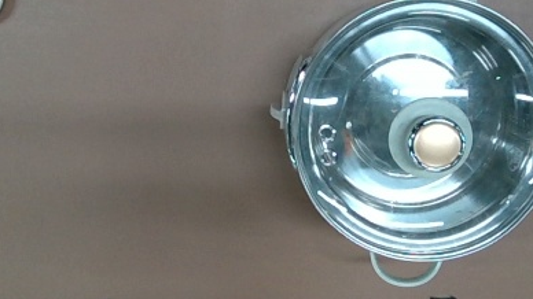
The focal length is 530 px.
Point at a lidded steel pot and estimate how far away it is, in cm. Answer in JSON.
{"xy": [425, 143], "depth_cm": 42.7}
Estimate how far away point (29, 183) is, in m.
0.629
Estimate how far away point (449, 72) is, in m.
0.556
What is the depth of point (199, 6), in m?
0.596
